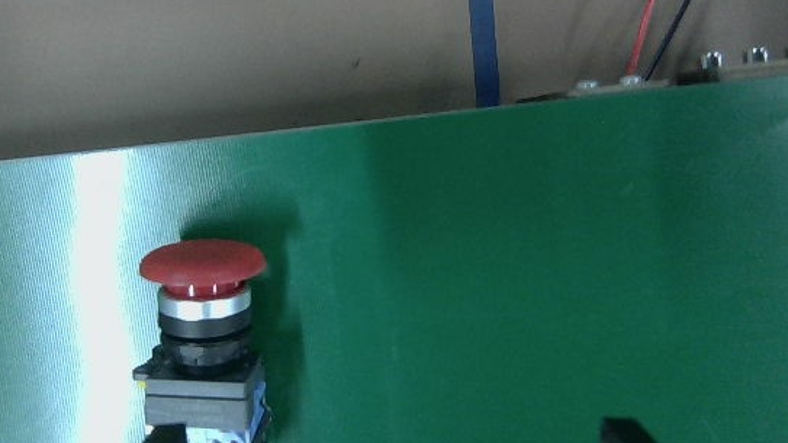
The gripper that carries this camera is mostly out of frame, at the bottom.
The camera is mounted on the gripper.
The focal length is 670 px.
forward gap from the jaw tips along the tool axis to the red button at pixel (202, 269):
6 cm.
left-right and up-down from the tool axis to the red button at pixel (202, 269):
6 cm to the left, 3 cm up.
